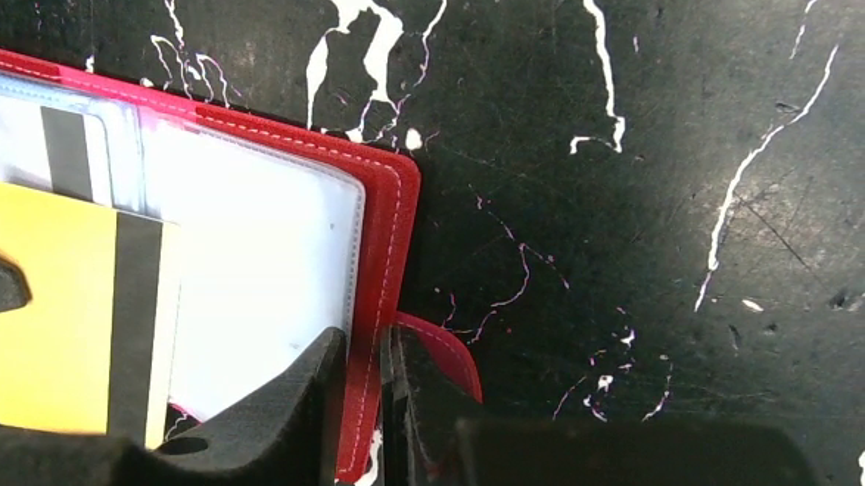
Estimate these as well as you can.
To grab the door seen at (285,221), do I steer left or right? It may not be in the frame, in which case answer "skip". skip
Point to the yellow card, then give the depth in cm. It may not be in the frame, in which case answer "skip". (62,302), 17 centimeters
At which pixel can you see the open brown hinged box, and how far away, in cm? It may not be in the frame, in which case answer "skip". skip
